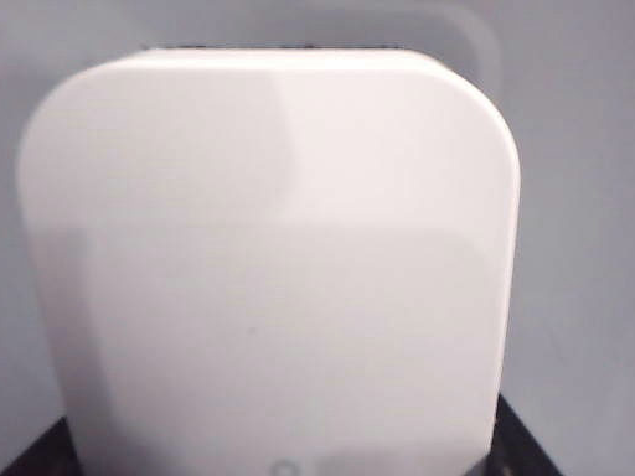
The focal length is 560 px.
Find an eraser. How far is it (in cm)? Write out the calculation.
Location: (272, 253)
Endpoints: (35, 262), (512, 262)
Apparent size = 512 - 35 = 477 px
True size ≈ 6.4 cm
Distance from the camera = focal length · true size / apparent size = 560 · 6.4 / 477 = 7.5 cm
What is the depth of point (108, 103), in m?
0.069
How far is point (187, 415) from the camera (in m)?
0.084
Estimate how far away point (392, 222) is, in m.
0.075
